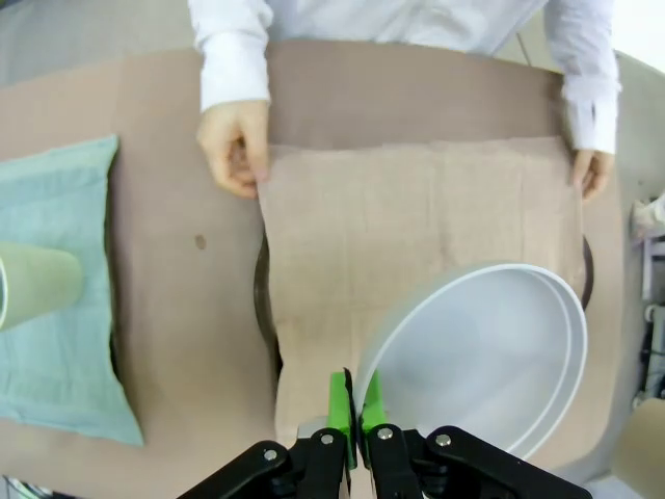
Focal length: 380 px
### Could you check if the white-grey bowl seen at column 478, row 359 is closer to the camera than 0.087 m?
No

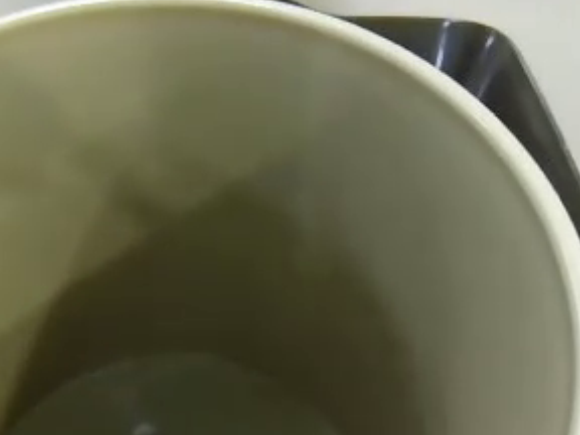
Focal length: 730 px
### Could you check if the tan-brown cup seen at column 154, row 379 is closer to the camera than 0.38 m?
Yes

